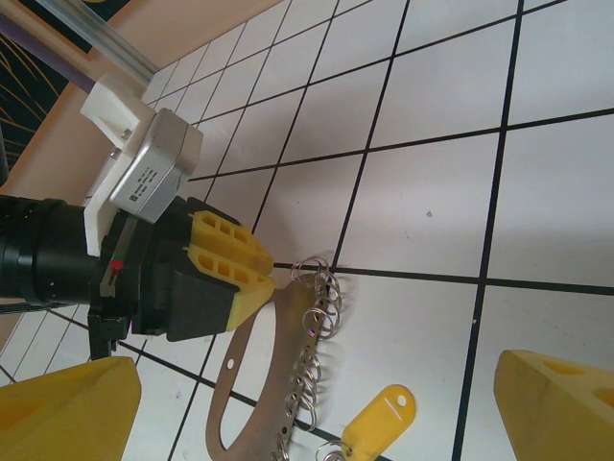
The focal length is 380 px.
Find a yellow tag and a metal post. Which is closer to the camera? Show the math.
Yellow tag: at (389, 415), depth ≈ 19.8 cm
Metal post: at (73, 13), depth ≈ 73.2 cm
Compare the depths: 19.8 < 73.2
Closer to the camera: yellow tag
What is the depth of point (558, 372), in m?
0.077
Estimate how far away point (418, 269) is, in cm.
22.6
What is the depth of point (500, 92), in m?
0.246
